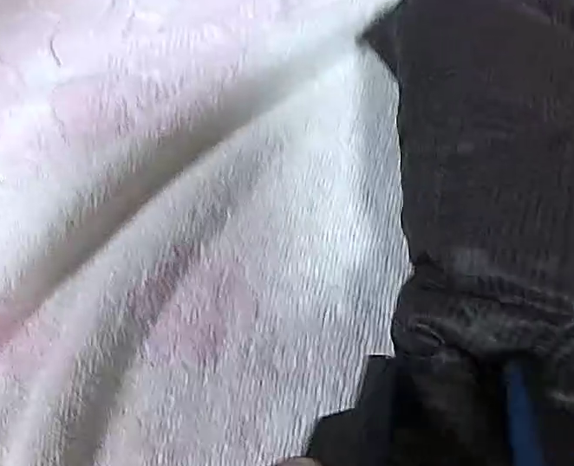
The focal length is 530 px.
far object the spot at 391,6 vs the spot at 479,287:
The spot at 391,6
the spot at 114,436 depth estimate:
16 centimetres
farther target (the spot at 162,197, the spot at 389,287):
The spot at 162,197
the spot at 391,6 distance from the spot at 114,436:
22 centimetres
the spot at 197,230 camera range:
19 centimetres
